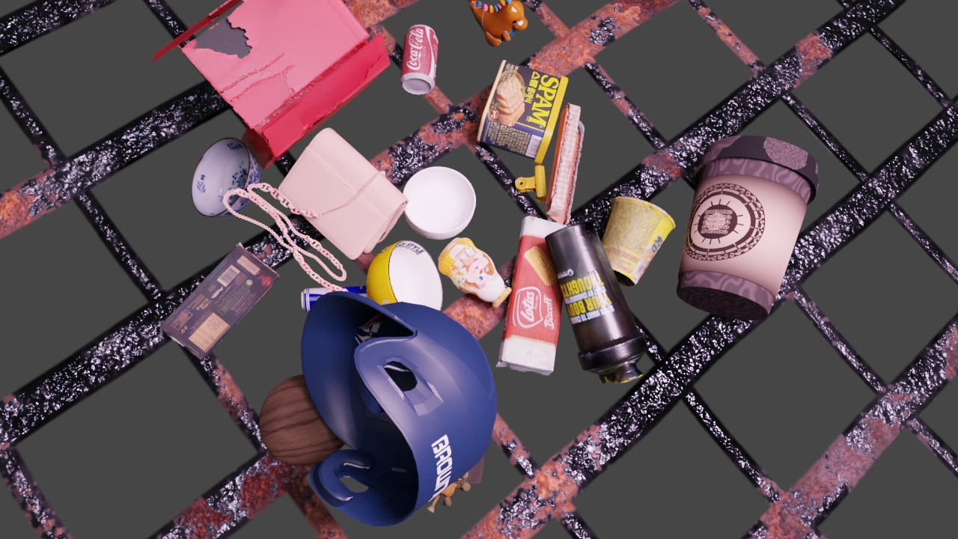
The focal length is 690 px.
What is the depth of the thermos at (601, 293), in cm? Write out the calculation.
Edges: (577, 223), (624, 383)
Real span across the line of sight: about 22.8 cm
Span in the image = sqrt((624 - 577)^2 + (383 - 223)^2) = 167 px
Depth = focal length * real span / span in the image = 690 * 22.8 / 167 = 94.2 cm
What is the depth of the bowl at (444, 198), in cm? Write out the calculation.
Edges: (403, 192), (475, 192)
Real span across the line of sight: about 10.5 cm
Span in the image = 475 - 403 = 72 px
Depth = focal length * real span / span in the image = 690 * 10.5 / 72 = 100.6 cm
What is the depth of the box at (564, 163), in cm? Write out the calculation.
Edges: (575, 104), (555, 222)
Real span across the line of sight: about 18.0 cm
Span in the image = sqrt((575 - 555)^2 + (222 - 104)^2) = 120 px
Depth = focal length * real span / span in the image = 690 * 18.0 / 120 = 103.5 cm
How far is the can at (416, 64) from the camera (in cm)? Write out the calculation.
Edges: (421, 24), (416, 95)
Real span across the line of sight: about 11.0 cm
Span in the image = sqrt((421 - 416)^2 + (95 - 24)^2) = 71 px
Depth = focal length * real span / span in the image = 690 * 11.0 / 71 = 106.9 cm
